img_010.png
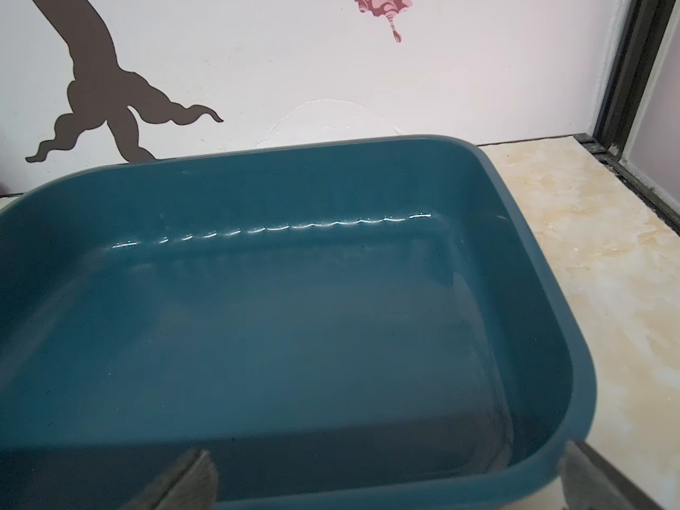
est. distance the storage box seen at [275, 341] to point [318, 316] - 3.2 cm
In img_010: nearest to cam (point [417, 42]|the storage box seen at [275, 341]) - the storage box seen at [275, 341]
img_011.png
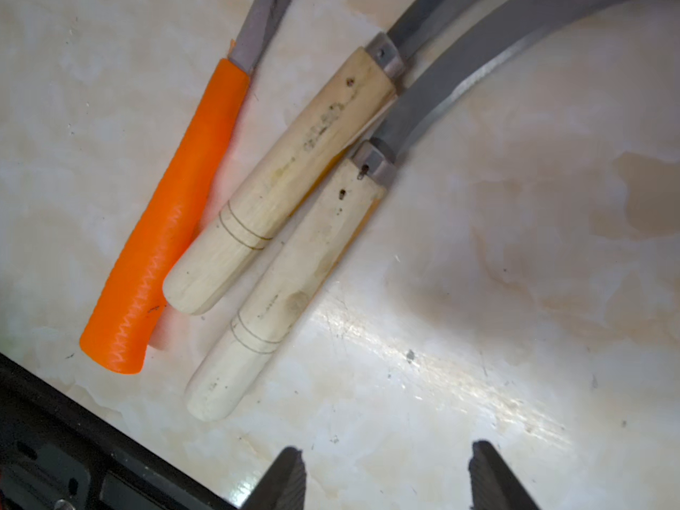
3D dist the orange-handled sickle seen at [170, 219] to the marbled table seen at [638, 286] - 20.2 cm
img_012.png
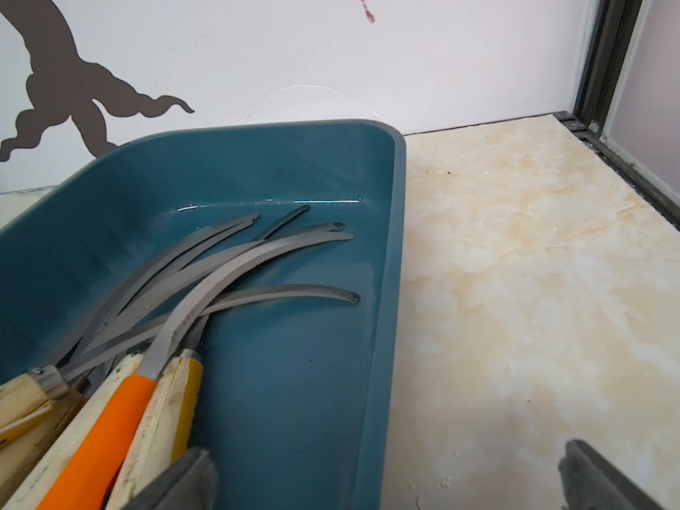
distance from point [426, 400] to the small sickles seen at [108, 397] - 16.0 cm
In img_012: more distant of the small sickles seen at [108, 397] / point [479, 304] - point [479, 304]
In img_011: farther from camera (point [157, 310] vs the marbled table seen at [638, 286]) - point [157, 310]
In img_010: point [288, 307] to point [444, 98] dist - 32.2 cm
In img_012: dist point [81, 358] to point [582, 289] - 31.4 cm
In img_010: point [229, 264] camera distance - 32.6 cm
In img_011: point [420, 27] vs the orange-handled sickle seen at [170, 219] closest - point [420, 27]
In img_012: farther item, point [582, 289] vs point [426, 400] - point [582, 289]
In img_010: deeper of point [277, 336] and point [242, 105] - point [242, 105]
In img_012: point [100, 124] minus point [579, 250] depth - 21.9 cm
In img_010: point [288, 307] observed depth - 27.0 cm
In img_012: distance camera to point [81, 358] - 23.1 cm
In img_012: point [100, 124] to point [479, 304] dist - 46.9 cm
